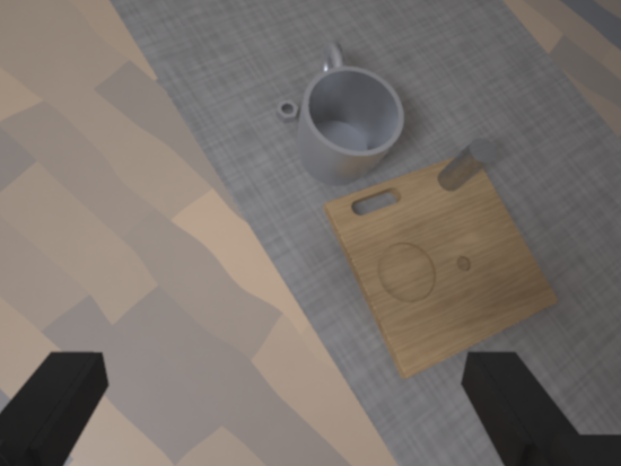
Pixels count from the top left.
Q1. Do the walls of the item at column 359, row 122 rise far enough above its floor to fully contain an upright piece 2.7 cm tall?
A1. yep

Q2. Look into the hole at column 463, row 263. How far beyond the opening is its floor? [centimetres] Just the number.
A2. 0.4

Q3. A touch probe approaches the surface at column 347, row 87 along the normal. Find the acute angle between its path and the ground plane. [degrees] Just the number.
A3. 2

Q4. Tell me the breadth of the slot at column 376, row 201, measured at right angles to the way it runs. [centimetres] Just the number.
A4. 1.3

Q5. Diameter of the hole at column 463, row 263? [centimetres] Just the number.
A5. 1.2

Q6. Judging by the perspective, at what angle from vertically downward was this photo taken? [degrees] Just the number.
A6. 21

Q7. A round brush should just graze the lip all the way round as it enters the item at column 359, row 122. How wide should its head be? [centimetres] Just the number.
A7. 6.4

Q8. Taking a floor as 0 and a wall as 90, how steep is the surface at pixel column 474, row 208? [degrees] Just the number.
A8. 0

